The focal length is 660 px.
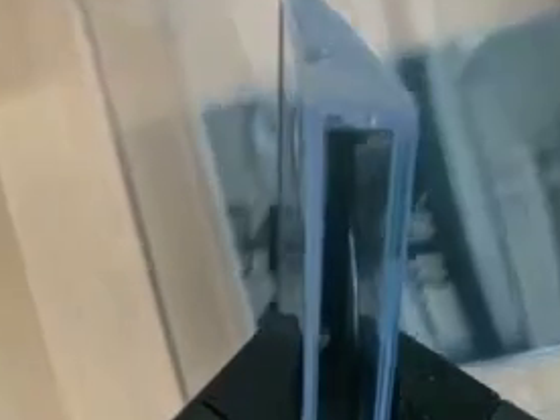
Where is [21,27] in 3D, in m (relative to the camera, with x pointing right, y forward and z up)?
(-0.106, 0.267, 0.074)

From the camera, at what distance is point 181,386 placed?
0.881 ft

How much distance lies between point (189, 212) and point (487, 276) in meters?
0.120

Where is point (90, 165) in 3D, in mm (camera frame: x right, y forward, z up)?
(-78, 268, 18)

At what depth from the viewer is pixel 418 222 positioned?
260mm

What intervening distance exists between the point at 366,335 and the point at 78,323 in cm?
20.7

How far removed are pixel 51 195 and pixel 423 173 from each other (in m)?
0.150

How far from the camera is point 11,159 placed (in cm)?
26.9

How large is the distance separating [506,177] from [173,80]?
0.444ft

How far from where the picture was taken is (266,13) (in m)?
0.261

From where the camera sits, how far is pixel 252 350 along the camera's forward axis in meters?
0.087

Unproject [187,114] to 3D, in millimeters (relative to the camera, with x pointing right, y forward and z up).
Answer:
(-37, 265, 38)

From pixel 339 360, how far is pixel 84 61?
21.3 cm

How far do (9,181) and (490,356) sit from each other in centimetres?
20.7

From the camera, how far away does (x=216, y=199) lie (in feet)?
0.870

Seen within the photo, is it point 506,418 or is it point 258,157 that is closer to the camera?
point 506,418

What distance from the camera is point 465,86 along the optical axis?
0.257 m

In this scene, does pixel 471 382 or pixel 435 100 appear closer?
pixel 471 382

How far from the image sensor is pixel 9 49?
10.55 inches

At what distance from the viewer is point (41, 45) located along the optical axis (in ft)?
0.876

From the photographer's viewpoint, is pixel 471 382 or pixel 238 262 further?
pixel 238 262
